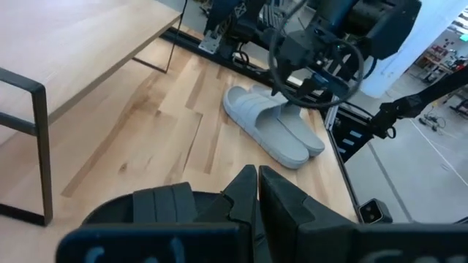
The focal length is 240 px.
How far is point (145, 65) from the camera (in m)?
0.528
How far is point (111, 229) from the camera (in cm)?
3.4
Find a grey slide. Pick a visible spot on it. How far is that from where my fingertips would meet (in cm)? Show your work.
Where the fingertips would meet: at (257, 175), depth ≈ 11.0 cm
Grey slide: at (249, 108), depth ≈ 49.5 cm
Ahead = object depth − fingertip depth = 49.5 − 11.0 = 38.5 cm
Right of the fingertips ≈ 1.8 cm
Down from the fingertips ≈ -7.2 cm
Total distance = √(ahead² + right² + down²) = √(38.5² + 1.8² + (-7.2)²) = 39.2 cm
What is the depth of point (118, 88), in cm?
44.1
